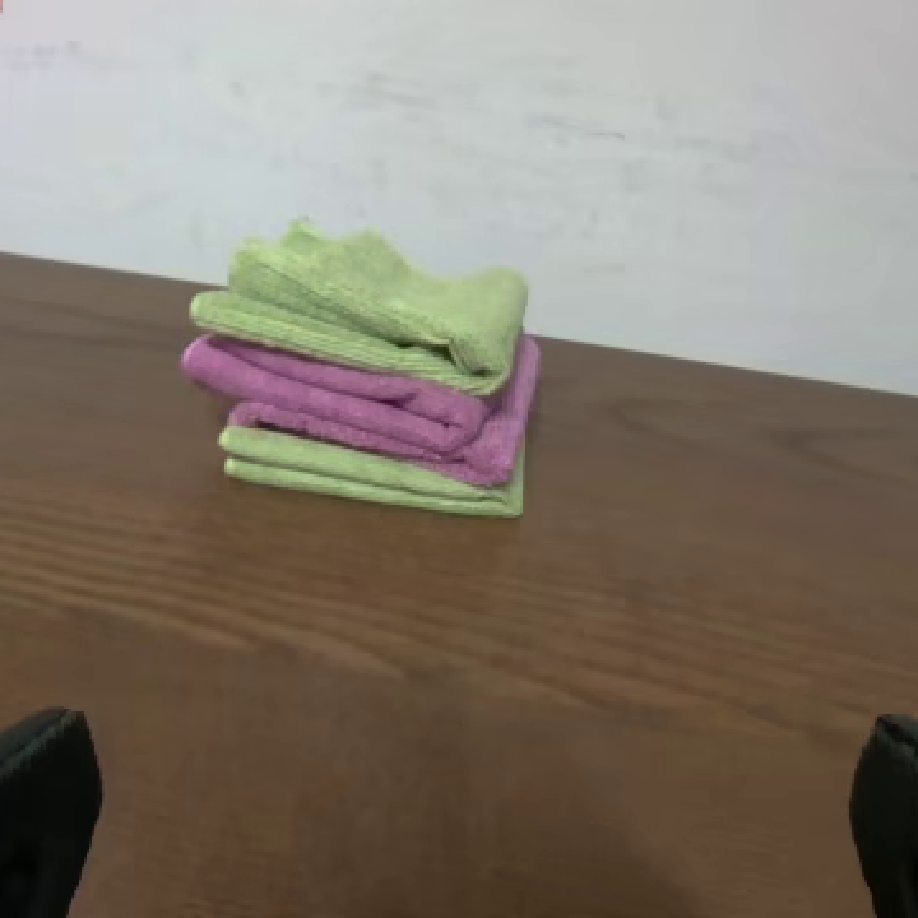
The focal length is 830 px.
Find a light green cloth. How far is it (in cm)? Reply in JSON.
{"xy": [327, 297], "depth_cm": 38.8}
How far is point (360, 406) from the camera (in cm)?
39.9
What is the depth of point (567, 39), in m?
0.569
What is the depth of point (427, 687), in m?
0.323
